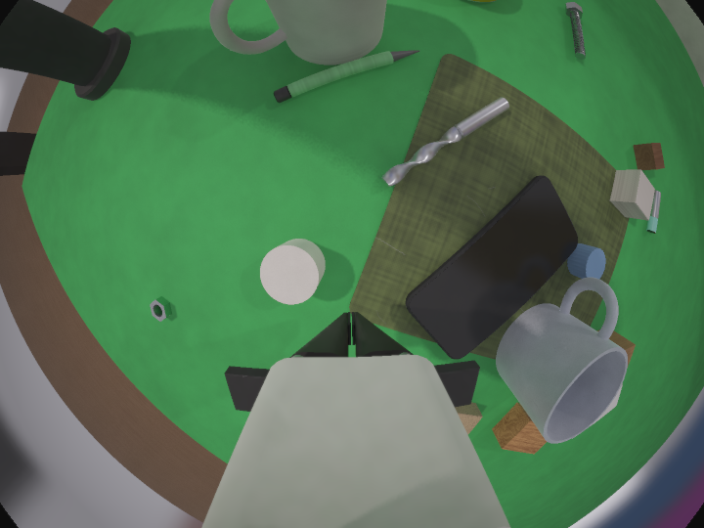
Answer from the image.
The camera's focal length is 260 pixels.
So how far away from us is the nut at (157, 311) in this picture?
A) 99 mm B) 201 mm C) 49 mm D) 406 mm
Answer:
B) 201 mm
So how far away from us is the spot at pixel (354, 255) in this picture?
A) 292 mm B) 79 mm C) 189 mm D) 122 mm
Answer:
C) 189 mm
So how far away from us is the mug at (558, 359) in this picture?
A) 242 mm B) 130 mm
Answer:
B) 130 mm
So how far away from us is the pen at (339, 73) in this picture?
A) 151 mm B) 69 mm
Answer:
A) 151 mm
